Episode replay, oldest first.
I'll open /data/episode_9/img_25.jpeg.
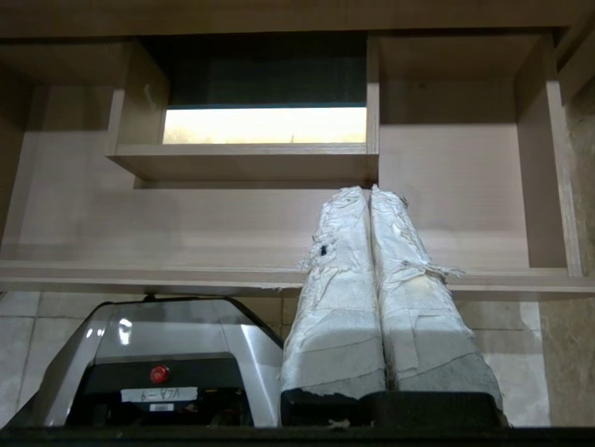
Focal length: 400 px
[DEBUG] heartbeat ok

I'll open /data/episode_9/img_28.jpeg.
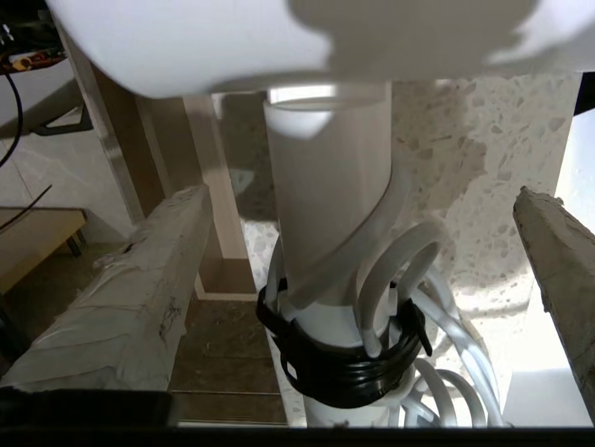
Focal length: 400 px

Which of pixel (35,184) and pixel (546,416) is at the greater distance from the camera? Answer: Pixel (35,184), I'd say.
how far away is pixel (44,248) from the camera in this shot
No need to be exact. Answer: That's 1059 mm.
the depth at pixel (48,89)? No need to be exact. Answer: I'd say 767 mm.
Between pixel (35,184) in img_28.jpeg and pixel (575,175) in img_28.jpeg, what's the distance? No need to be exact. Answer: Best guess: 1287 mm.
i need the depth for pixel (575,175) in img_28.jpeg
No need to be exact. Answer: 269 mm from the camera.
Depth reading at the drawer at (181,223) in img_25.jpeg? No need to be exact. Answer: 726 mm.
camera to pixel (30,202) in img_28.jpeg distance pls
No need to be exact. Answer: Its depth is about 1191 mm.
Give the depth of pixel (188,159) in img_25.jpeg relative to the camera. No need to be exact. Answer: Estimated at 642 mm.
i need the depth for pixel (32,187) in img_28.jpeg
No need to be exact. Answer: Maybe 1168 mm.
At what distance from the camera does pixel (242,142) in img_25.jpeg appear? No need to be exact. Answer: It's about 793 mm away.
